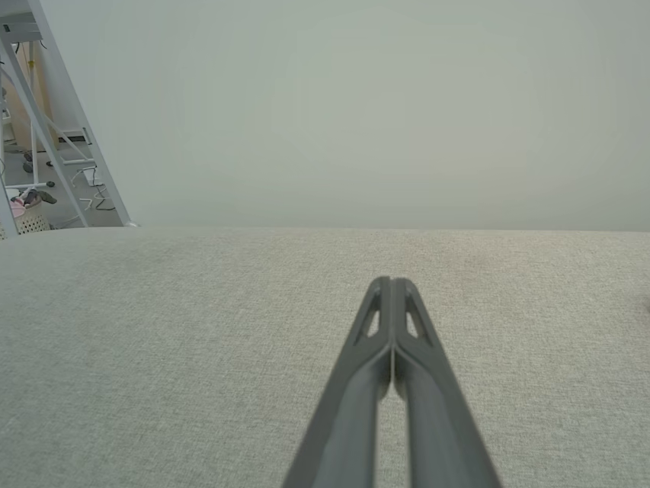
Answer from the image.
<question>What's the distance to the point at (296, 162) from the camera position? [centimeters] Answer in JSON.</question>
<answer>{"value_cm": 72.2}</answer>
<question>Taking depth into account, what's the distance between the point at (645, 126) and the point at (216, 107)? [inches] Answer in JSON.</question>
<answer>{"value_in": 28.1}</answer>
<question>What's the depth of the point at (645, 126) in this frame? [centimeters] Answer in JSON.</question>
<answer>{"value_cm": 50.5}</answer>
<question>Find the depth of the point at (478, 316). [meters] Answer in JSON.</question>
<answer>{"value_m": 0.301}</answer>
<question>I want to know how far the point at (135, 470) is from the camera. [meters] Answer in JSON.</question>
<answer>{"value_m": 0.237}</answer>
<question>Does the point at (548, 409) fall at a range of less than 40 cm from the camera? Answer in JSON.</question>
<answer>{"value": true}</answer>
